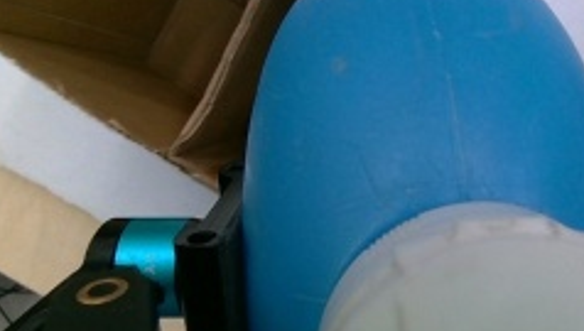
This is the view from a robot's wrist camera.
Is it the case that pixel [45, 35] is closer to the camera than pixel [364, 118]?
no
which one is more distant pixel [146, 133] or pixel [222, 266]
pixel [146, 133]
distance camera pixel [89, 212]
roughly 43.2 cm
Estimate the distance that separates pixel [146, 133] and pixel [89, 212].
roughly 21.3 cm
Checking: how far is pixel [428, 167] from my camera right now?
roughly 8.2 cm
What's the range from the camera to pixel [109, 273]?
roughly 9.1 cm
